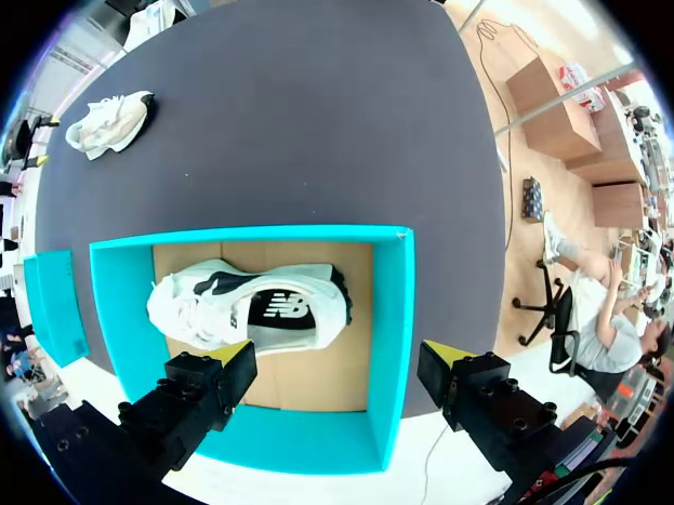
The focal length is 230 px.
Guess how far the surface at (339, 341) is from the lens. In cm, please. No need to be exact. About 31 cm.
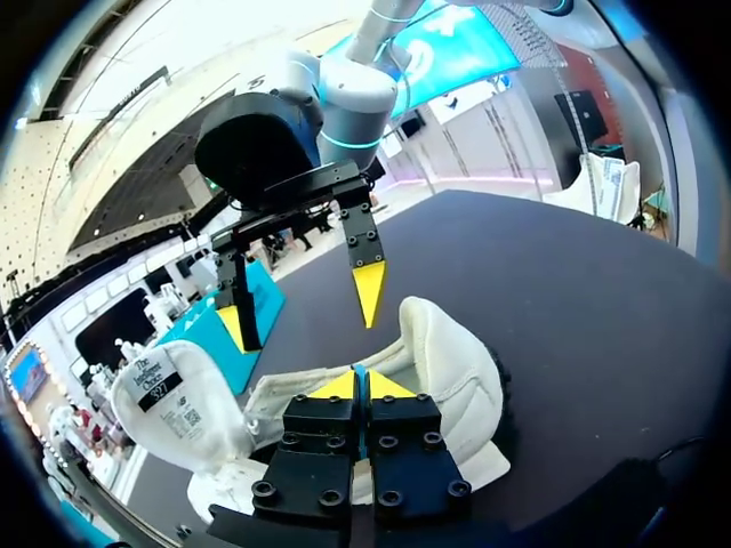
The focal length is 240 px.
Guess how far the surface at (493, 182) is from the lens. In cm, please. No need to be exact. About 339 cm.
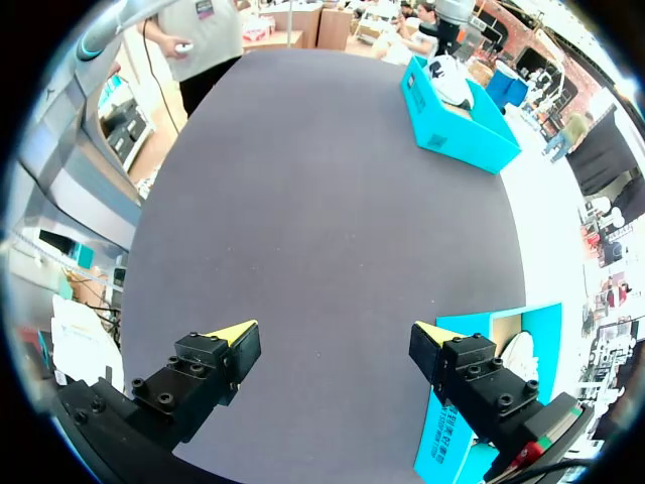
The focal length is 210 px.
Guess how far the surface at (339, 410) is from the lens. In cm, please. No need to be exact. About 28 cm.
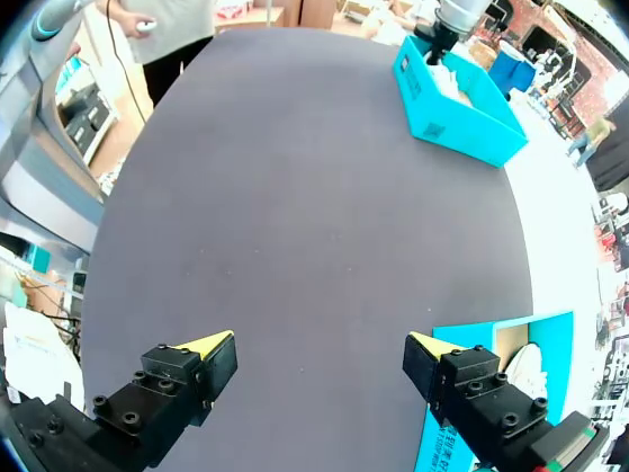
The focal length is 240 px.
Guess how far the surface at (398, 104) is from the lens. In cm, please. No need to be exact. About 52 cm.
